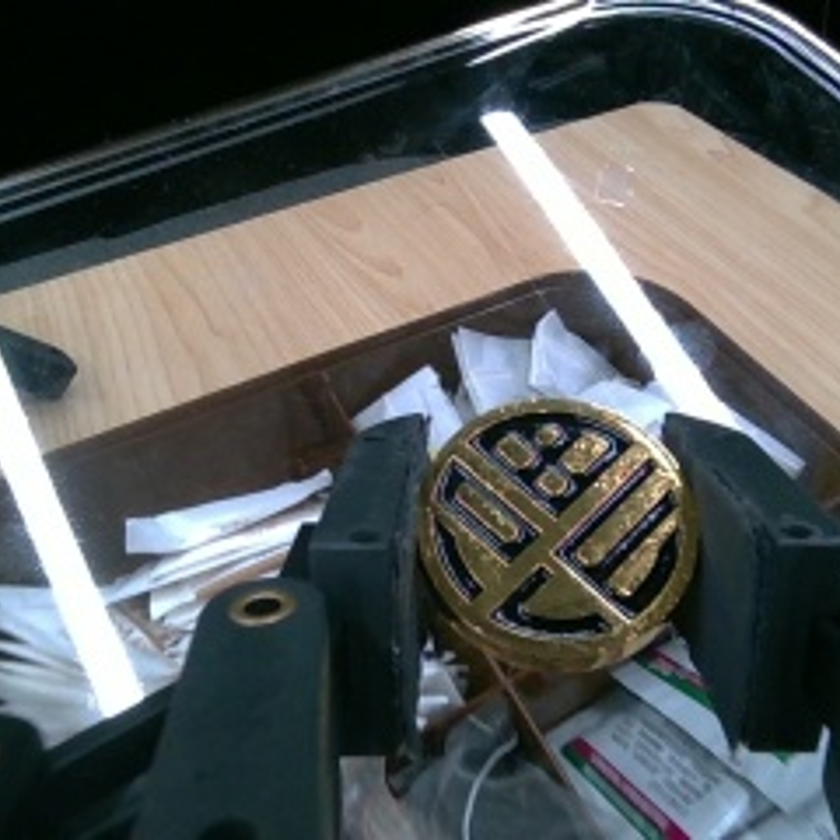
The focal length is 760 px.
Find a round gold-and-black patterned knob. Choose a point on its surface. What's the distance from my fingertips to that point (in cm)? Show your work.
Where the fingertips would meet: pixel (538, 464), depth ≈ 11.2 cm
Round gold-and-black patterned knob: pixel (558, 519), depth ≈ 8.9 cm
Ahead = object depth - fingertip depth = 8.9 - 11.2 = -2.3 cm
Right of the fingertips ≈ 0.1 cm
Down from the fingertips ≈ 0.5 cm
Distance = √(ahead² + right² + down²) = √((-2.3)² + 0.1² + 0.5²) = 2.4 cm
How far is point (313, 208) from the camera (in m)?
0.437
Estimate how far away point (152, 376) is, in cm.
34.4
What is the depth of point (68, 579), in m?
0.232
